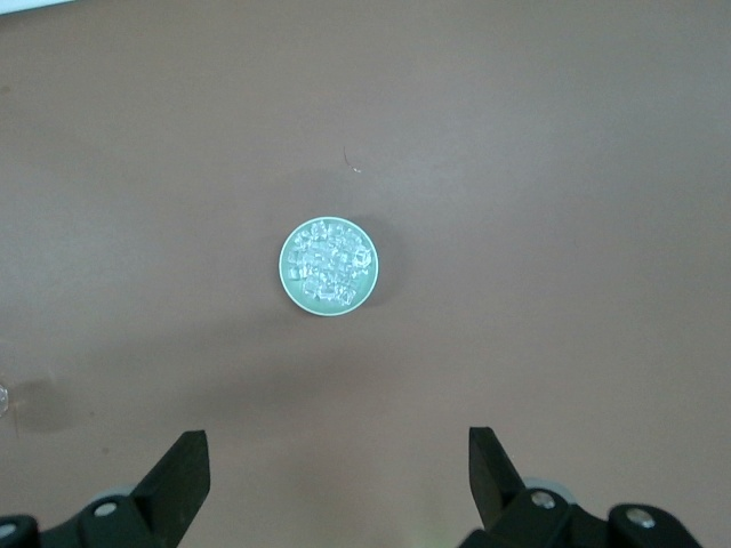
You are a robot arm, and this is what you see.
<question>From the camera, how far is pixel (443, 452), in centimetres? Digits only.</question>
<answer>67.7</answer>
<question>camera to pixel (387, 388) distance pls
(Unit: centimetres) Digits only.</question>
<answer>66.8</answer>
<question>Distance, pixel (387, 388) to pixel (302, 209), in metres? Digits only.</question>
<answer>0.296</answer>
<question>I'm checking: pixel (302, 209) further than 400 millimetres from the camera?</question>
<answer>yes</answer>
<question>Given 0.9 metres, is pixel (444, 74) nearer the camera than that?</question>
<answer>yes</answer>
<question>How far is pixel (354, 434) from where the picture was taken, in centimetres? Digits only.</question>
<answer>67.5</answer>
